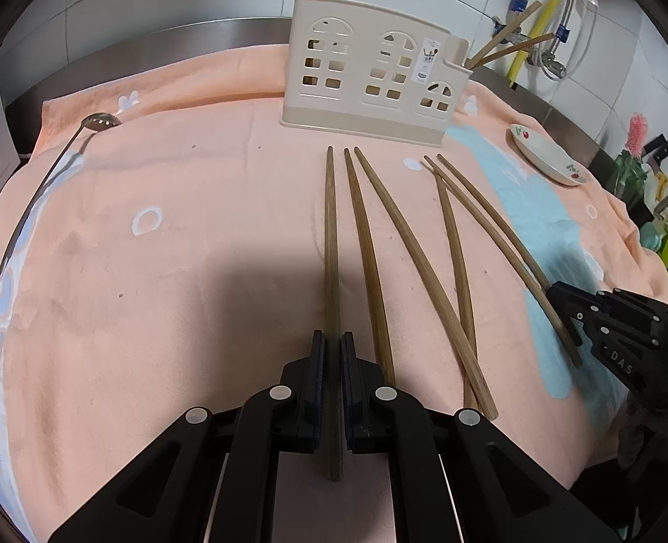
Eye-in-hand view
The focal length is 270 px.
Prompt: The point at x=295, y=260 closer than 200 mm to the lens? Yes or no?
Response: Yes.

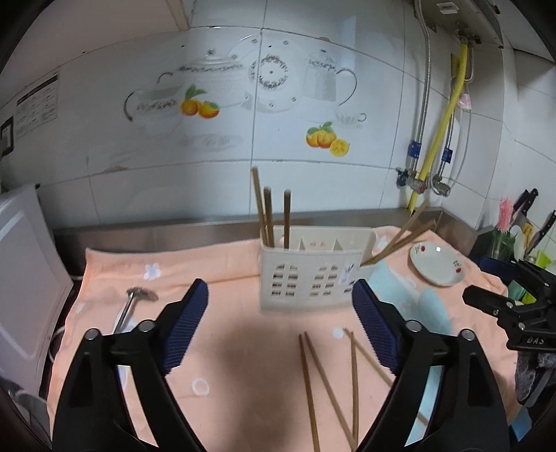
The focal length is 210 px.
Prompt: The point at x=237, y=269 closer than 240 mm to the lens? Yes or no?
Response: No.

